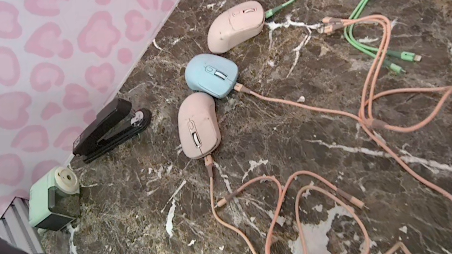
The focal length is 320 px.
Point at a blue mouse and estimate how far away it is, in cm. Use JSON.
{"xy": [211, 74], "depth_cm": 50.0}
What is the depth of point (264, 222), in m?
0.395
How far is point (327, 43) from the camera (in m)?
0.460
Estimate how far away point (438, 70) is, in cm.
37.1
